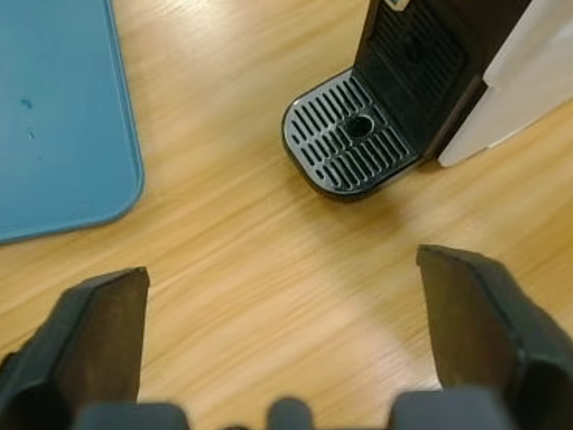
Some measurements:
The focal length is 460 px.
Checking: how far is the coffee machine at pixel <500, 10> from my camera right now? No need to be exact. Spell it out.
=> twenty-two centimetres
Need depth of the teal plastic tray at pixel <10, 89> from the camera. No need to be exact. Spell it out.
=> thirty-six centimetres
The spot at <351, 377> or the spot at <503, 229>, which one's closer?
=> the spot at <351, 377>
What's the camera depth reading for the spot at <368, 69>? No need to be exact. Spell it out.
=> thirty-four centimetres
